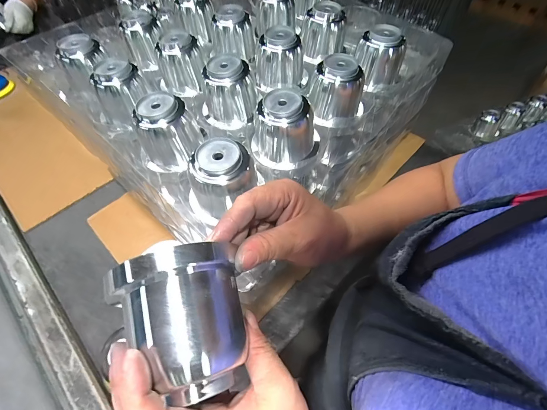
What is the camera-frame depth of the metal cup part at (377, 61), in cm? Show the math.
Edges: (380, 24), (380, 90)
Real size parallel to the image plane ≈ 10.2 cm
Size in pixels = 90 - 24 = 66 px
Focal length ≈ 290 px
Distance from the camera = focal length × real size / size in pixels = 290 × 10.2 / 66 = 44.8 cm
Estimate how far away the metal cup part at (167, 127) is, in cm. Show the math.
Edges: (144, 96), (186, 168)
Real size parallel to the image plane ≈ 10.4 cm
Size in pixels = √((186 - 144)² + (168 - 96)²) = 83 px
Distance from the camera = focal length × real size / size in pixels = 290 × 10.4 / 83 = 36.3 cm
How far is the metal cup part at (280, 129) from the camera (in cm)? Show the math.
Edges: (286, 88), (286, 170)
Real size parallel to the image plane ≈ 10.2 cm
Size in pixels = 170 - 88 = 82 px
Distance from the camera = focal length × real size / size in pixels = 290 × 10.2 / 82 = 36.1 cm
